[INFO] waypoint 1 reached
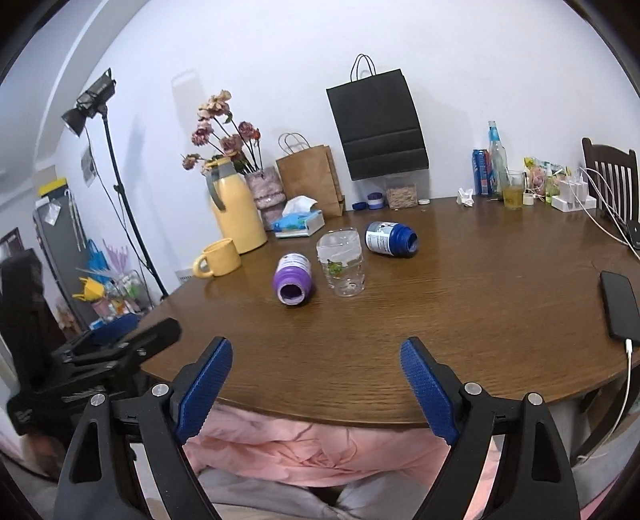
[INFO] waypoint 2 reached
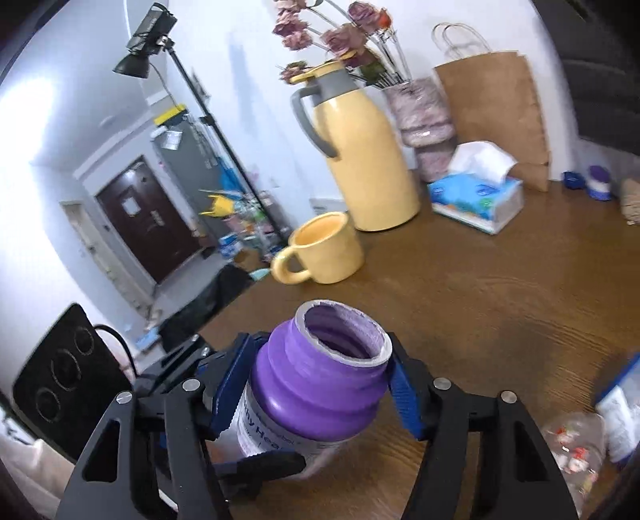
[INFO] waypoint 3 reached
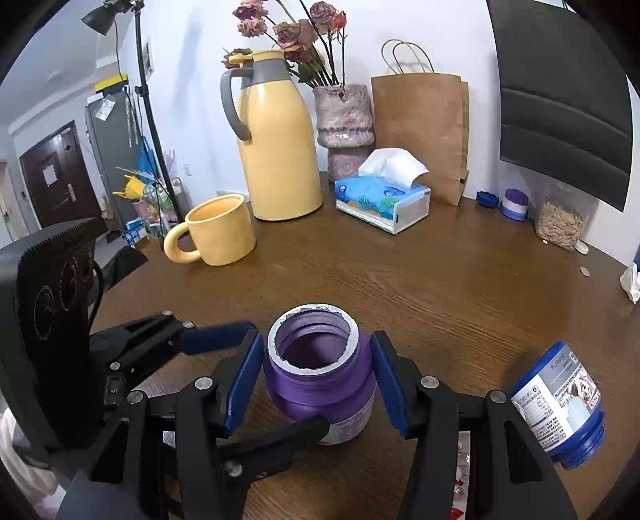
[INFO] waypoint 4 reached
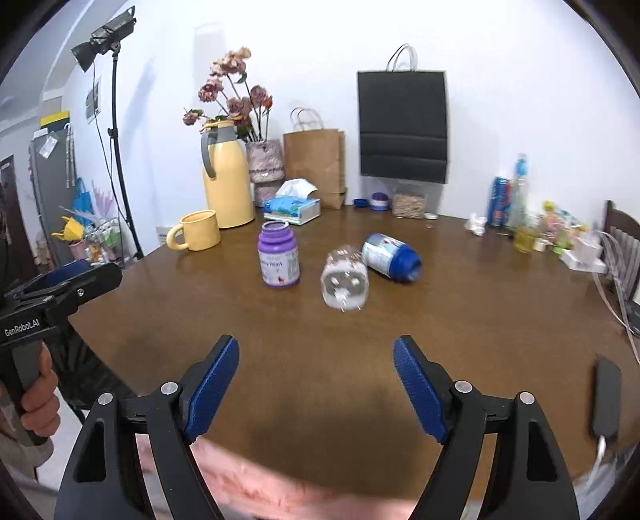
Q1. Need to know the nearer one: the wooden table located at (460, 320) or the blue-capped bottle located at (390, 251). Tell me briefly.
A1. Closer: the wooden table

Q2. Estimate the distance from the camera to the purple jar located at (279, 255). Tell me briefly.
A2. About 0.369 m from the camera.

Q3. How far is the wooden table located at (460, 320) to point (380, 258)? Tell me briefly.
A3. ~0.161 m

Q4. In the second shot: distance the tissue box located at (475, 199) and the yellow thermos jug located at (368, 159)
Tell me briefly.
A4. Just about 0.176 m.

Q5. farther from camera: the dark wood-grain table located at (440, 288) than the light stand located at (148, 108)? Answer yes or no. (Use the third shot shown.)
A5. no

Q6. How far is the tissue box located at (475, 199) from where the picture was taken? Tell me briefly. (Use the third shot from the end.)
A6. I'd estimate 0.286 m.

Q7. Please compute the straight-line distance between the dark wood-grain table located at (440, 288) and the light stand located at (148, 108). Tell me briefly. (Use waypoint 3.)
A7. Roughly 0.933 m in a straight line.

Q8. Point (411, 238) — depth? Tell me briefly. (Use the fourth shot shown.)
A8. The camera is 0.559 m from point (411, 238).

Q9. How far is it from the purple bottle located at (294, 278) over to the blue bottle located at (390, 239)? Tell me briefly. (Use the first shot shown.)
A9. roughly 0.188 m

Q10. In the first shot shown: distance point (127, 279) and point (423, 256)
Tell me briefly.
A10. It's about 2.024 m.

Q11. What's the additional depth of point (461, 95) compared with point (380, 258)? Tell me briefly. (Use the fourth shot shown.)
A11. Point (461, 95) is 0.120 m farther back.

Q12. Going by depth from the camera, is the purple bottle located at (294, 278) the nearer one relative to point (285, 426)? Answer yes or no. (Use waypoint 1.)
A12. no

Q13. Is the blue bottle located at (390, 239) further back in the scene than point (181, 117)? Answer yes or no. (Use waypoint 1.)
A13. no

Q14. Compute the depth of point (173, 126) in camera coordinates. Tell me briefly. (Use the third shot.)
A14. Roughly 1.186 m from the viewpoint.

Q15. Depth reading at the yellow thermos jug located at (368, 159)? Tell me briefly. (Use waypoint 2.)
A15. Around 0.355 m.

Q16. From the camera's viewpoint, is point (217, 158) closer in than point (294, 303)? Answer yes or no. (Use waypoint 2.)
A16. no

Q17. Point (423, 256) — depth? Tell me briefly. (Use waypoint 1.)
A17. Around 0.435 m.

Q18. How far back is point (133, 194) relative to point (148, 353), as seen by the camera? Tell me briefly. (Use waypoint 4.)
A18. Approximately 0.965 m.

